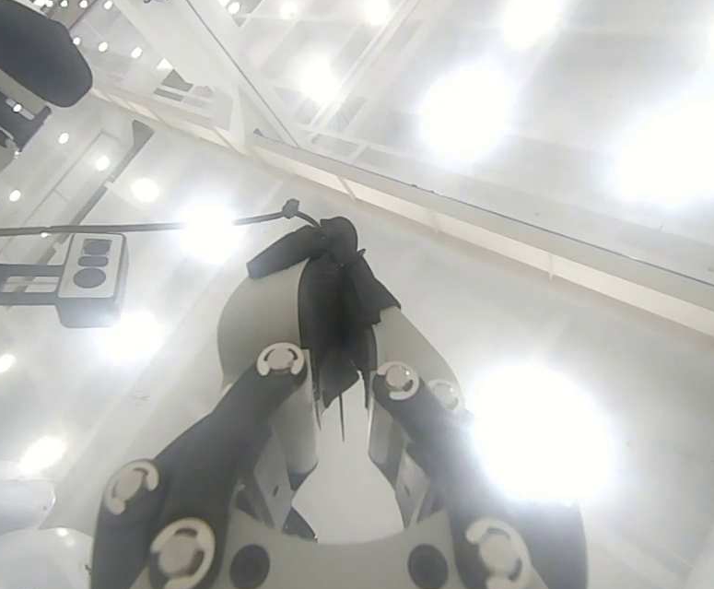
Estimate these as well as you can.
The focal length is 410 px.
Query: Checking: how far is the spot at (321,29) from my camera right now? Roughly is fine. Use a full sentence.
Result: Relative to the camera, the spot at (321,29) sits at a depth of 4.8 m.
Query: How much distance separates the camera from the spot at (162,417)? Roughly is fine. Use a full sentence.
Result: In this image, the depth of the spot at (162,417) is roughly 4.1 m.
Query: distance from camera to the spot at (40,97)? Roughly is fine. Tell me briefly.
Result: The camera depth at the spot at (40,97) is 0.2 m.
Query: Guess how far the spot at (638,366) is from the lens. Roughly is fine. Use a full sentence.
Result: Seen from the camera, the spot at (638,366) lies at a depth of 2.7 m.
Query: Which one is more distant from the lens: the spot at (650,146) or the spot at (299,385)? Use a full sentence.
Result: Between the spot at (650,146) and the spot at (299,385), the one lying at greater depth is the spot at (650,146).
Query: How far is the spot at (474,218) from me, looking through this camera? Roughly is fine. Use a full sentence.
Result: The range from the camera to the spot at (474,218) is 2.6 m.
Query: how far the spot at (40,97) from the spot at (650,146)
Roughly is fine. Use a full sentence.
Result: The estimated distance from the spot at (650,146) to the spot at (40,97) is 3.2 m.
